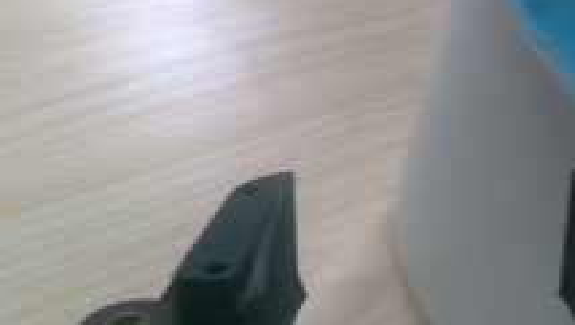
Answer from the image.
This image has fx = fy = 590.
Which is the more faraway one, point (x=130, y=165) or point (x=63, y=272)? Point (x=130, y=165)
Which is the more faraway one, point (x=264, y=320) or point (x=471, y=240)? Point (x=471, y=240)
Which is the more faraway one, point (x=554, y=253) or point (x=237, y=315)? Point (x=554, y=253)
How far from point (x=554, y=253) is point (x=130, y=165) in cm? Roughly 16.2cm
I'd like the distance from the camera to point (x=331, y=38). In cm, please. Roughly 29.1cm
